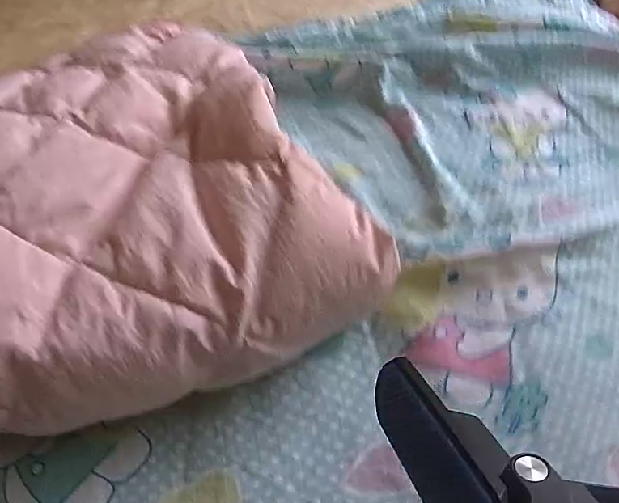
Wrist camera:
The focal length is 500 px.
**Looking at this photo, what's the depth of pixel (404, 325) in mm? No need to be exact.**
234

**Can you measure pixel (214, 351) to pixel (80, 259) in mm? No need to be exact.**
62

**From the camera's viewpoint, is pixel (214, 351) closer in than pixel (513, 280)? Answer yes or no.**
yes

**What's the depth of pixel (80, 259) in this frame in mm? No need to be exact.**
174

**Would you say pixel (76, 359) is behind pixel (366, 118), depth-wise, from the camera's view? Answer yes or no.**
no

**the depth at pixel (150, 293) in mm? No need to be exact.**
169

